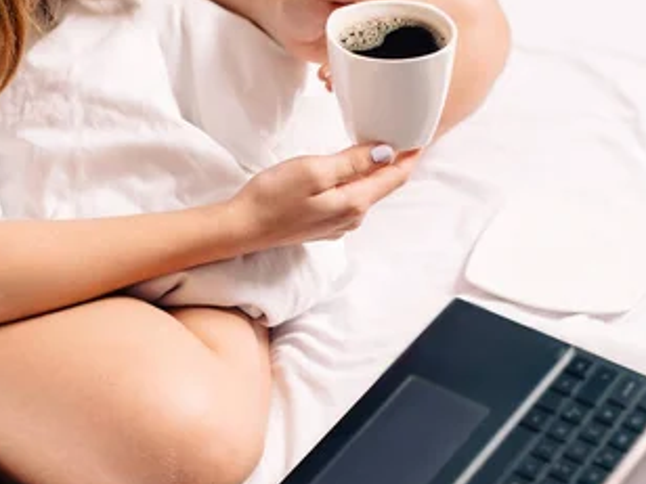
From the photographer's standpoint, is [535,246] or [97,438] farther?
[535,246]

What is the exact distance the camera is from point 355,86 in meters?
0.94

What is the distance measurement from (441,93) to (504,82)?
0.46 meters

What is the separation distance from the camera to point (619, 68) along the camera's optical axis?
1419 mm

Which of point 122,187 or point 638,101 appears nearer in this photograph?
point 122,187

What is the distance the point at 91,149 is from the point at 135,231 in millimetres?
110

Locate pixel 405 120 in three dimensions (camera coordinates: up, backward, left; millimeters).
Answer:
(90, -974, -61)

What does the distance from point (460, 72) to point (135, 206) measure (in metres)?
0.36

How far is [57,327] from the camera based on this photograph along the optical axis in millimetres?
986

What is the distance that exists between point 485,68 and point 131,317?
48cm

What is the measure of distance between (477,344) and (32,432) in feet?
1.14

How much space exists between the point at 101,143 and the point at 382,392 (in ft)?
1.03

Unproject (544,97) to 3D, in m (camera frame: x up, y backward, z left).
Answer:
(0.15, -1.39, -0.23)

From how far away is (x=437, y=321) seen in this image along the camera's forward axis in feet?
3.51

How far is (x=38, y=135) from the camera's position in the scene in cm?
109

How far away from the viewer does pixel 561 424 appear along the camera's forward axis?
96cm

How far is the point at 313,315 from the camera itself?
1.14m

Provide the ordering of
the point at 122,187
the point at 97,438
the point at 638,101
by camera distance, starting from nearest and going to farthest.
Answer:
the point at 97,438, the point at 122,187, the point at 638,101

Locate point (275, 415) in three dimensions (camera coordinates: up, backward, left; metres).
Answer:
(-0.14, -1.06, 0.04)

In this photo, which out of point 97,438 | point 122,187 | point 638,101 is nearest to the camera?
point 97,438

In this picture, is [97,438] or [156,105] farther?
[156,105]

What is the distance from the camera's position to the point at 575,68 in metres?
1.43

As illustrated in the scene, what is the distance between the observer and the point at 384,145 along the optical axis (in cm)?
101
